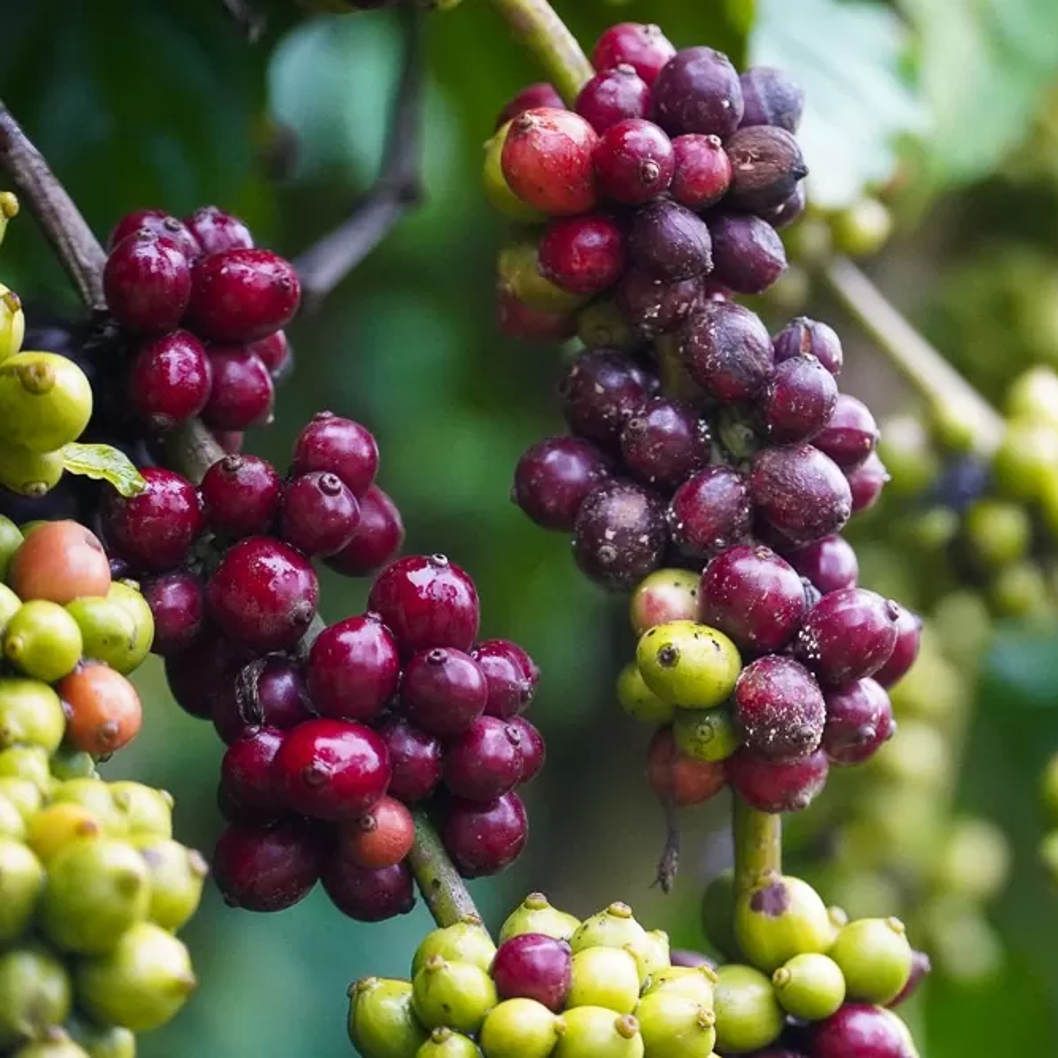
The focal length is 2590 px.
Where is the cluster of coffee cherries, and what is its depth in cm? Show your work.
Location: (643, 187)
Edges: (500, 299), (789, 80)
Span in pixels = √((789 - 500)² + (299 - 80)²) = 363 px
Physical span ≈ 4.5 cm
Depth = focal length × physical span / span in pixels = 2590 × 4.5 / 363 = 32.1 cm
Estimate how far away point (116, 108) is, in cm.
44.7
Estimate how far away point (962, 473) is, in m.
0.467
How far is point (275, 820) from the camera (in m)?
0.301
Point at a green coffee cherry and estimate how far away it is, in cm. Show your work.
Location: (137, 981)
Edges: (78, 1003), (191, 958)
Span in pixels = √((191 - 78)² + (1003 - 958)²) = 122 px
Physical span ≈ 1.2 cm
Depth = focal length × physical span / span in pixels = 2590 × 1.2 / 122 = 25.5 cm
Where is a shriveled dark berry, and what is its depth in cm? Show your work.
Location: (619, 535)
Edges: (605, 587), (633, 486)
Span in pixels = √((633 - 605)² + (587 - 486)²) = 105 px
Physical span ≈ 1.3 cm
Depth = focal length × physical span / span in pixels = 2590 × 1.3 / 105 = 32.1 cm
